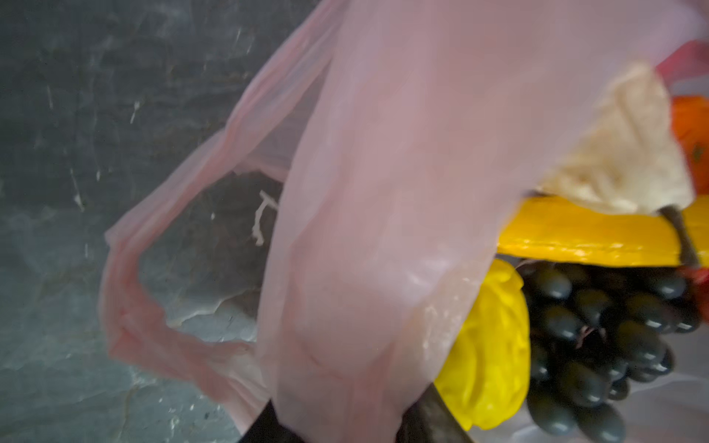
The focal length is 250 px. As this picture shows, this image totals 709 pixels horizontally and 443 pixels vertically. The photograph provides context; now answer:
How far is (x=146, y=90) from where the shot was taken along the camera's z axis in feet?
0.367

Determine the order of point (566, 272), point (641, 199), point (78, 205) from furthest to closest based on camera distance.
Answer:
point (566, 272) → point (78, 205) → point (641, 199)

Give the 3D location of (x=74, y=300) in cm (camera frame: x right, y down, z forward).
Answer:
(-12.6, 3.8, 11.2)

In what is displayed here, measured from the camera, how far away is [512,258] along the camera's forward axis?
13.9cm

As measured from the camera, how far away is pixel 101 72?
108 millimetres

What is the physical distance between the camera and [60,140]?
0.348ft

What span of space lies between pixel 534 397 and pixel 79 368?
0.712 ft

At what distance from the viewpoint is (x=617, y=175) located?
0.245 feet

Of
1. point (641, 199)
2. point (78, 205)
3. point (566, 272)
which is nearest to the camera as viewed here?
point (641, 199)

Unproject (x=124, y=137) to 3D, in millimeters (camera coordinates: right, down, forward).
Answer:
(-103, -31, 111)

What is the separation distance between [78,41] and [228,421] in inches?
7.11

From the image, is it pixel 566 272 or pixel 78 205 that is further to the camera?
pixel 566 272

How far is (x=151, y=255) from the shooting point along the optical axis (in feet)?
0.384

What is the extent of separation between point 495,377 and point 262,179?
131 millimetres

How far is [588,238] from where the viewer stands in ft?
0.361

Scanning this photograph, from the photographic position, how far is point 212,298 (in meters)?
0.125

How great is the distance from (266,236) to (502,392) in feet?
0.400

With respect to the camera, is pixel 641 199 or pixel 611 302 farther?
pixel 611 302

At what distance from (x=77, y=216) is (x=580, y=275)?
9.81 inches

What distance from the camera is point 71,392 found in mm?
114

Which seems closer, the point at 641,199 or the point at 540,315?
the point at 641,199

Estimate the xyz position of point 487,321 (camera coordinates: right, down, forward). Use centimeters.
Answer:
(5.5, 4.2, 10.2)

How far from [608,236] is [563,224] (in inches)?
0.72
